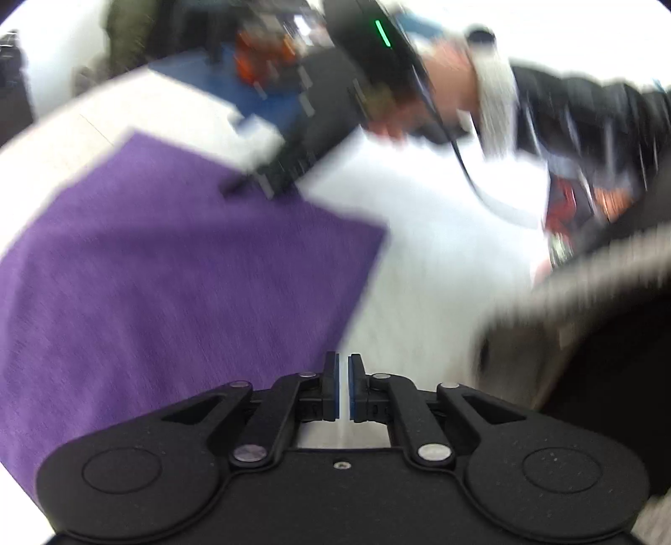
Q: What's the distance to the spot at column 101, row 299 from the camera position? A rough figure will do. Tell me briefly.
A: Estimated at 166mm.
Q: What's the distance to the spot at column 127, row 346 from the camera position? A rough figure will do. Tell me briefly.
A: Estimated at 155mm.
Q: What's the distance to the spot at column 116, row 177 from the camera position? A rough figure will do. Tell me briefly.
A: Estimated at 231mm.
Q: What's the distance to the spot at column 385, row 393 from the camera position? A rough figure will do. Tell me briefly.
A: Estimated at 102mm.
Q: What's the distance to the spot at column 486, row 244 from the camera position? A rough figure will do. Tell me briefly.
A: Estimated at 295mm.
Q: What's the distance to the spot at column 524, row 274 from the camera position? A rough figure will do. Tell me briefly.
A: Estimated at 285mm.
